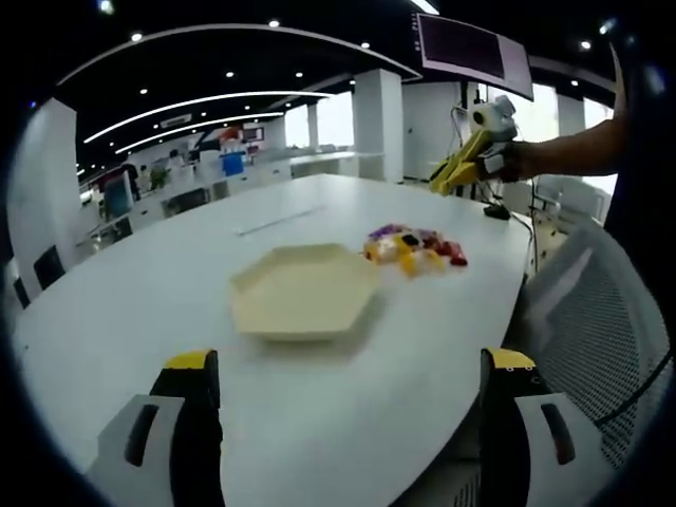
Of the surface at (314, 182) and the surface at (232, 316), the one farther from the camera is the surface at (314, 182).
Of the surface at (193, 330) and the surface at (265, 100), the one farther from the camera is the surface at (265, 100).
Of the surface at (370, 251) and the surface at (375, 385), the one farther from the camera is the surface at (370, 251).
